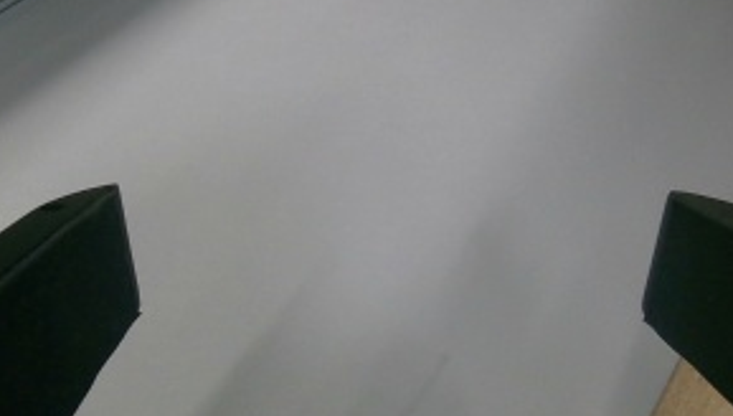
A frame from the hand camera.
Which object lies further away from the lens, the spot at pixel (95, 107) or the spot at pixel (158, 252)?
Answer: The spot at pixel (95, 107)
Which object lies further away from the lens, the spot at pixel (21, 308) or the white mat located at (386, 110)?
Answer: The white mat located at (386, 110)
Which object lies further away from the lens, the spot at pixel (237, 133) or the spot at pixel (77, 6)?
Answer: The spot at pixel (77, 6)
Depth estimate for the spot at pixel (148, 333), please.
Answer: 134 mm
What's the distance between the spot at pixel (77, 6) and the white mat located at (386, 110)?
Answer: 121 mm
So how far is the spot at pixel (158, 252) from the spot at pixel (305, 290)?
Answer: 42 mm
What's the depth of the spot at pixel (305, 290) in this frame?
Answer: 141 mm
